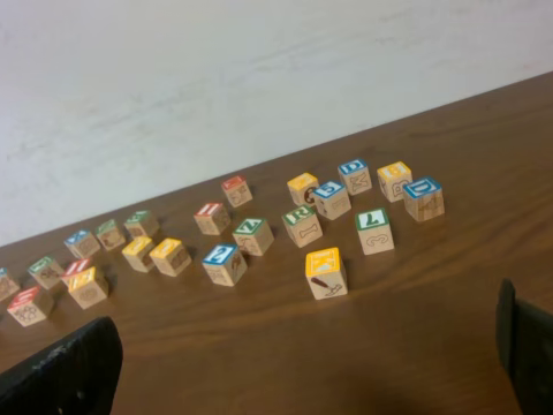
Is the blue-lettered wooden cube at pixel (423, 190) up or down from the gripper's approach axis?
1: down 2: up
1
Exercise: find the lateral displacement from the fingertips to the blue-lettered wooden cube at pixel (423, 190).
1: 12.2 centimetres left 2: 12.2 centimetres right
2
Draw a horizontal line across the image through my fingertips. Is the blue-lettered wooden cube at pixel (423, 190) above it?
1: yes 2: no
1
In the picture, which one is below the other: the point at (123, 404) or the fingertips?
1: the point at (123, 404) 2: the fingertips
1
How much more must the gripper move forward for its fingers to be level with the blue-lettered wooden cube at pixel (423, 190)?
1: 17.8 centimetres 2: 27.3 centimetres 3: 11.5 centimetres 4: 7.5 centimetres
2
